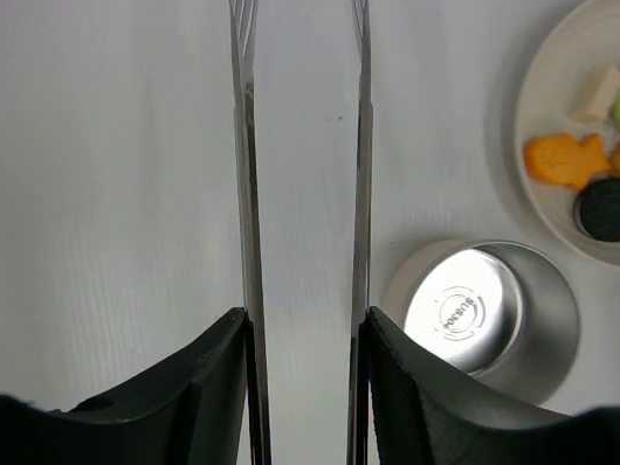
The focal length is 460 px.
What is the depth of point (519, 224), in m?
0.34
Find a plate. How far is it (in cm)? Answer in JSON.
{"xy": [604, 34], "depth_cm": 32.3}
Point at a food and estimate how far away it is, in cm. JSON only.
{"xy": [557, 160], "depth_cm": 31.5}
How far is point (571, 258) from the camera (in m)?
0.34
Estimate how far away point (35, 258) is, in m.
0.32
